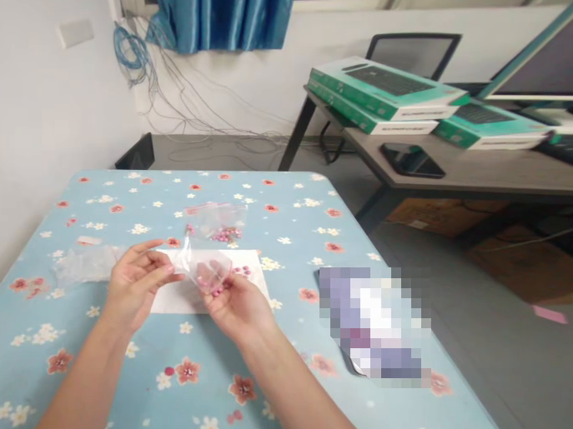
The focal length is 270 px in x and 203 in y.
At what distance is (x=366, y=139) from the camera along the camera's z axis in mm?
763

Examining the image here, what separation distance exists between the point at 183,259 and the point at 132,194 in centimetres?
31.3

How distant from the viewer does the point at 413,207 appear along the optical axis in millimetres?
1567

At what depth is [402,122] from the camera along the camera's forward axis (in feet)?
2.561

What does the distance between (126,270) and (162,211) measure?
0.237 metres

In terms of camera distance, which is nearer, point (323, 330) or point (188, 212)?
point (323, 330)

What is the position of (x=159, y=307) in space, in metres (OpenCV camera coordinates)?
(-0.173, 0.177, 0.353)

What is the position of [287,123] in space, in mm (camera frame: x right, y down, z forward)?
(-5, -977, 2257)

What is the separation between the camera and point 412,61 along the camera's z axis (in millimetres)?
1844

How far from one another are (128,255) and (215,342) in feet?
0.606

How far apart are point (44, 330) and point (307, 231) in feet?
1.504

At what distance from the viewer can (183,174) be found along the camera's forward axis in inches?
23.19

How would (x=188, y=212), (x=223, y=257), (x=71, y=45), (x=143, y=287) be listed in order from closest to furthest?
1. (x=143, y=287)
2. (x=223, y=257)
3. (x=188, y=212)
4. (x=71, y=45)

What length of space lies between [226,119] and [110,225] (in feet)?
6.299

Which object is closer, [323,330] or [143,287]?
[143,287]

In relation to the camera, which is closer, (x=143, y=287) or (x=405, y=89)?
(x=143, y=287)

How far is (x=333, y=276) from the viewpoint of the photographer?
18.08 inches

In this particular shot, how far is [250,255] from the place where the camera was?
46.2 centimetres

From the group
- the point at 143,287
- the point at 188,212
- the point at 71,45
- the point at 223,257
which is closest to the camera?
the point at 143,287

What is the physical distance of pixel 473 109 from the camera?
894 mm

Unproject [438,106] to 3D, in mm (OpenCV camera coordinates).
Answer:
(326, -341, 785)

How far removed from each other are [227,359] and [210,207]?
31.3cm

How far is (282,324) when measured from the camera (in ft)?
1.297
